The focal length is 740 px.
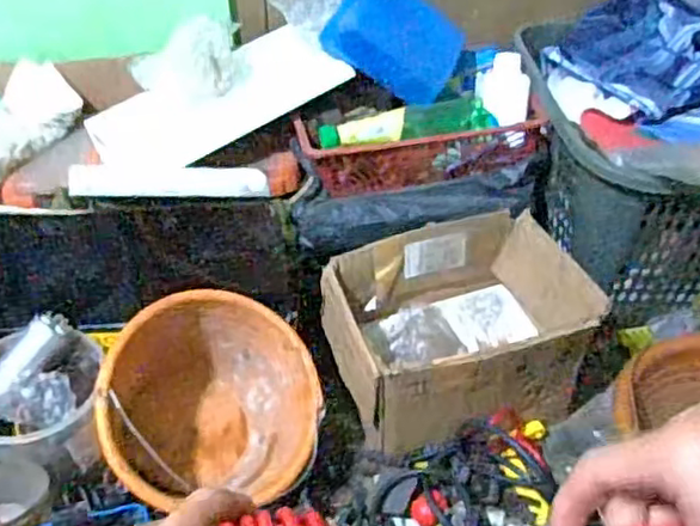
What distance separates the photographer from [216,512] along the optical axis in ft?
1.09

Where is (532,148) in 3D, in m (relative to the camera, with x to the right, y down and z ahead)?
(0.248, -0.155, 1.013)

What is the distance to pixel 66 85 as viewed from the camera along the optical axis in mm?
1051

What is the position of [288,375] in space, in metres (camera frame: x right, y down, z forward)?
(-0.076, 0.140, 0.923)

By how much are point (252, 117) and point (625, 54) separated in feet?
1.83

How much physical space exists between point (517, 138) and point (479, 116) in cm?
6.1

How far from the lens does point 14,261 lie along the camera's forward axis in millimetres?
909

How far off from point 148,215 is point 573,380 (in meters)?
0.60

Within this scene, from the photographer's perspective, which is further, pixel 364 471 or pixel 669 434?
pixel 364 471

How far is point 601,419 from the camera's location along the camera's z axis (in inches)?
39.17

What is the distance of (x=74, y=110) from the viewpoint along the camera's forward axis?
1051 mm

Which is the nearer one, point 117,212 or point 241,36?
point 117,212

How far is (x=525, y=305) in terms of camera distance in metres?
1.04

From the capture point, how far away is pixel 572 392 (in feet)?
3.24

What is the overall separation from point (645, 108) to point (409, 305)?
0.41m

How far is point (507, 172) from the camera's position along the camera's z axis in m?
1.02

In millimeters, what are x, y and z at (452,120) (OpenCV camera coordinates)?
(138, -193, 1004)

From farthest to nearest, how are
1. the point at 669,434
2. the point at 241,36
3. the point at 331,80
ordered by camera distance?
the point at 241,36, the point at 331,80, the point at 669,434

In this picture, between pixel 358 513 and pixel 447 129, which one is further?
pixel 447 129

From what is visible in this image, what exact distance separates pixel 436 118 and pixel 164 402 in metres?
0.51

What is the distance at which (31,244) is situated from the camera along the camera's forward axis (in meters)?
0.92

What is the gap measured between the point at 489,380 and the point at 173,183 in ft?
1.40

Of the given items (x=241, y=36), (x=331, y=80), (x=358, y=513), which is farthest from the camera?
(x=241, y=36)
